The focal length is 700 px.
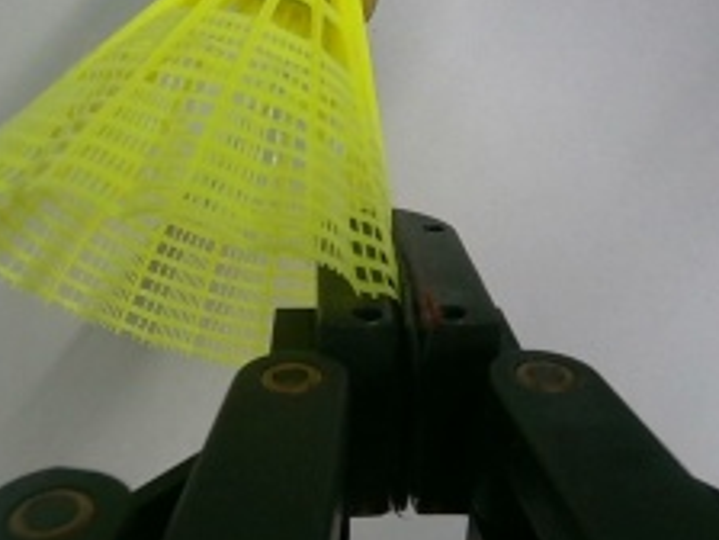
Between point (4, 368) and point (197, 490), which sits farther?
point (4, 368)

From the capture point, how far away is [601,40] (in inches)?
6.75

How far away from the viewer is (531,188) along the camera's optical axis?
16.9cm

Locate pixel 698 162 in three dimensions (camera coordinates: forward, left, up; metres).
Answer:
(0.184, -0.088, 0.028)

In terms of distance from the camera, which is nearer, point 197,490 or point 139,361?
point 197,490

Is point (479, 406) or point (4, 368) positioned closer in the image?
point (479, 406)

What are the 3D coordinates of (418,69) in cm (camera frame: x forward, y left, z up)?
(15.7, -1.3, 4.4)

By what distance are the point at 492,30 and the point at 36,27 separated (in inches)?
3.80

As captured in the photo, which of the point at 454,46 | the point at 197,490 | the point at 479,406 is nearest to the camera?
the point at 197,490

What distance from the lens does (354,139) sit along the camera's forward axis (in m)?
0.10

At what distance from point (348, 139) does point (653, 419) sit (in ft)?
0.43

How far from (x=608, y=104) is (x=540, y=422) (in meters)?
0.13

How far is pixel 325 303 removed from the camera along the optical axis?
0.301 ft

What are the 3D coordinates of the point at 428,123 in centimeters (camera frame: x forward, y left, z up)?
(15.9, -1.5, 3.3)

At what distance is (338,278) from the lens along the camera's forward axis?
0.10 meters

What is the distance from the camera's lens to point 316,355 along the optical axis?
0.08 meters

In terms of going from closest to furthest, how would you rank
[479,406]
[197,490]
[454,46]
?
[197,490] → [479,406] → [454,46]

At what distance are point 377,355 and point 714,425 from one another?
0.15 metres

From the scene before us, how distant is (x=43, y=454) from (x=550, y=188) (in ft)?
0.42

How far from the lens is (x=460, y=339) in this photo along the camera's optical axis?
8.4 cm

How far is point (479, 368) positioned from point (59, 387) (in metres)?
0.09

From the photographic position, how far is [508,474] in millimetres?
73

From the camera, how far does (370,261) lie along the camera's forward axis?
0.10m
